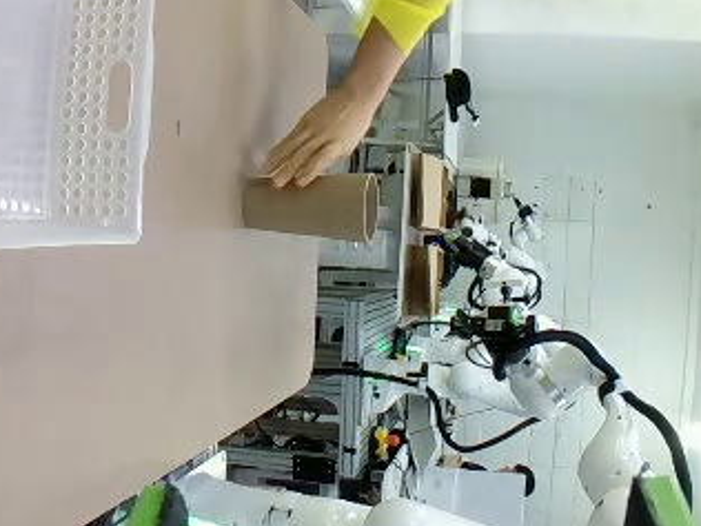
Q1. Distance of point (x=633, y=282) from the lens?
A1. About 182.8 inches

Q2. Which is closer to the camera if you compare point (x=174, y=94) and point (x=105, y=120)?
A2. Point (x=105, y=120)

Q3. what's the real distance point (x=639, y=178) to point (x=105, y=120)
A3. About 175.9 inches

